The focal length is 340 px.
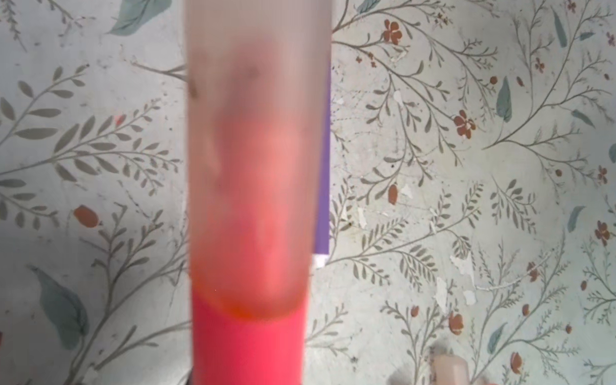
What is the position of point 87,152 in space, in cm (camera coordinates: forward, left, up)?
(11.9, 8.7, 1.5)

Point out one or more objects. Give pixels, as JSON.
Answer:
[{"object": "translucent pen cap", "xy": [258, 101]}, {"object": "pink-red pen", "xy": [247, 379]}]

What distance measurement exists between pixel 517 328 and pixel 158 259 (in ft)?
0.76

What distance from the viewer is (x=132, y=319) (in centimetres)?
12.5

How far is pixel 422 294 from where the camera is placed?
0.691 feet

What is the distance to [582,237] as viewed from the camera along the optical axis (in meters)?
0.30

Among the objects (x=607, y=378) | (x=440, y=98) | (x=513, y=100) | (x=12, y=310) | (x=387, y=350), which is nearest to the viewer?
(x=12, y=310)

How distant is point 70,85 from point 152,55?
0.117 ft

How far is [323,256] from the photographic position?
6.91 inches

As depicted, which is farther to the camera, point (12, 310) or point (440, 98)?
point (440, 98)

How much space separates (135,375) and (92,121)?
9.4 centimetres

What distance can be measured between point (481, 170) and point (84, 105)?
0.783 ft

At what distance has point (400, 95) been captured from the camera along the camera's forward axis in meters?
0.22

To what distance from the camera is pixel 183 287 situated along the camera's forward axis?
13.7 centimetres

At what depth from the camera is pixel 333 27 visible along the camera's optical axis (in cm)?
19.2

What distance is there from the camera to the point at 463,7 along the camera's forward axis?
25.8cm

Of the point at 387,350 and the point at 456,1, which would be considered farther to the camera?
the point at 456,1

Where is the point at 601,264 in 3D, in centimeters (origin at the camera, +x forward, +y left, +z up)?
(31.5, -21.7, -4.9)
